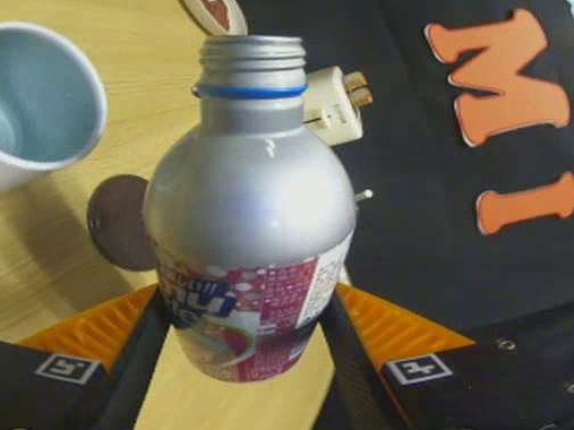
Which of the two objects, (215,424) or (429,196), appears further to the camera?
(429,196)

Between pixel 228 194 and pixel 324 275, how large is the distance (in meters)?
0.041

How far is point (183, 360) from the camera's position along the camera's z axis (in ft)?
1.113

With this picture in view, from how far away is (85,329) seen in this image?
105 millimetres

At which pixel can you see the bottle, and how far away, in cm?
[251, 213], 9.4 cm

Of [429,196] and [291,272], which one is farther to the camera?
[429,196]

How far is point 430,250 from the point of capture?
0.764m

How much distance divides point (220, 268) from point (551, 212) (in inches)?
31.02

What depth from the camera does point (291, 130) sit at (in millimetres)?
100

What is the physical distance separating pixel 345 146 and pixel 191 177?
2.249 ft

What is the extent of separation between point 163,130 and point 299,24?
18.39 inches

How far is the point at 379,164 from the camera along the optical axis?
0.743m

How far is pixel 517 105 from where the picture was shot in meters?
0.625

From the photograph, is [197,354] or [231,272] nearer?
[231,272]

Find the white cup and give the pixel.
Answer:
[0,113]

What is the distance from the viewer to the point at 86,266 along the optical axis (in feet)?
0.896

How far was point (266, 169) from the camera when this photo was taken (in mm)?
96

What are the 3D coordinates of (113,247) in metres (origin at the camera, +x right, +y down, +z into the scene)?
(-0.139, 0.034, 0.308)

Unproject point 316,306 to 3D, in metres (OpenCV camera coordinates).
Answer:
(0.009, 0.035, 0.126)
